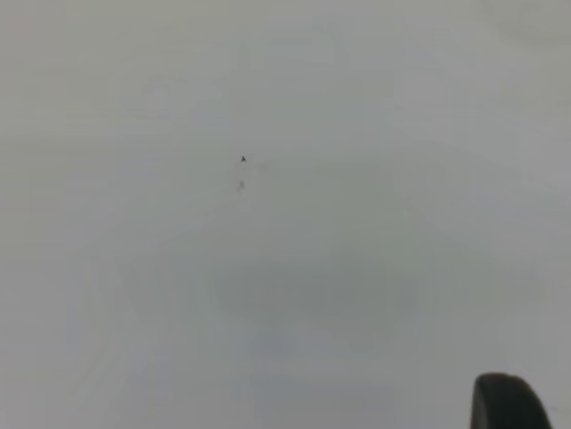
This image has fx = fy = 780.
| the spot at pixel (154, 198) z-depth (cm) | 56.4 |
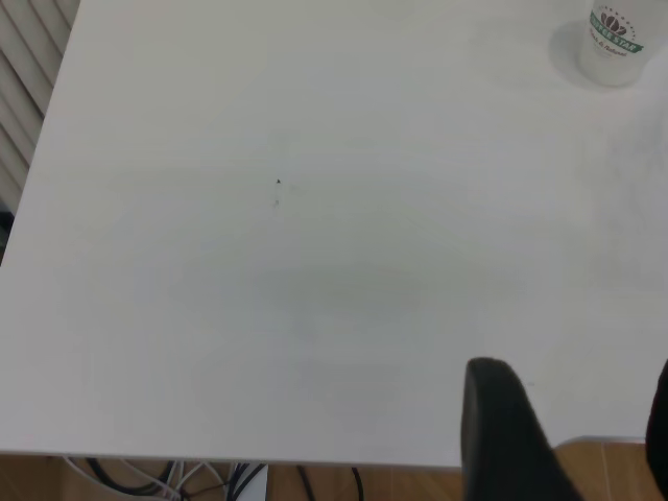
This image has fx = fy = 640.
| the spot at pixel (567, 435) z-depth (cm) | 47.2 |
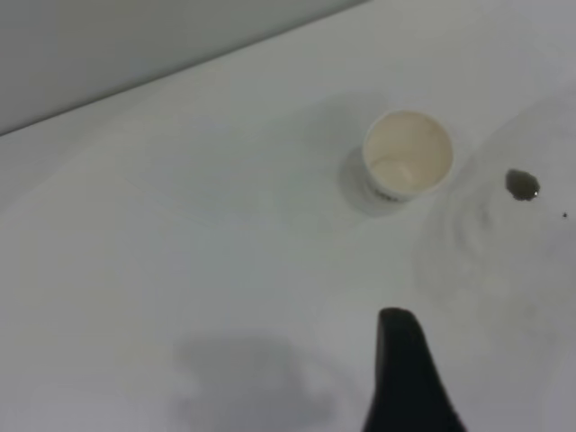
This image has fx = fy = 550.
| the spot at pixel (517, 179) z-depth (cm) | 65.9 |
